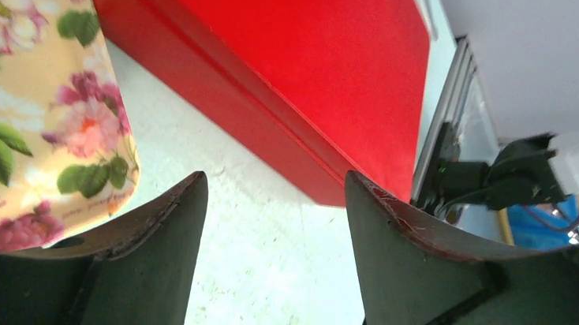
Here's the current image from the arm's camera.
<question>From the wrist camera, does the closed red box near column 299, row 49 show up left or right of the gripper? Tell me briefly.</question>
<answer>Right, as far as I can tell.</answer>
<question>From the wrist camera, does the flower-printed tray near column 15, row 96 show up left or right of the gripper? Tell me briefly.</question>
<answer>Left, as far as I can tell.</answer>
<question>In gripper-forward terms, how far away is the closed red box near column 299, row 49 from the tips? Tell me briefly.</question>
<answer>Approx. 3.2 inches.</answer>
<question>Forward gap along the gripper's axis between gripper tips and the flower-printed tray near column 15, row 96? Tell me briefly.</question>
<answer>1.3 inches from the fingertips.</answer>
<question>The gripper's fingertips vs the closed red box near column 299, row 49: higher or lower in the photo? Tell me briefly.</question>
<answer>The gripper's fingertips are lower in the photo.</answer>
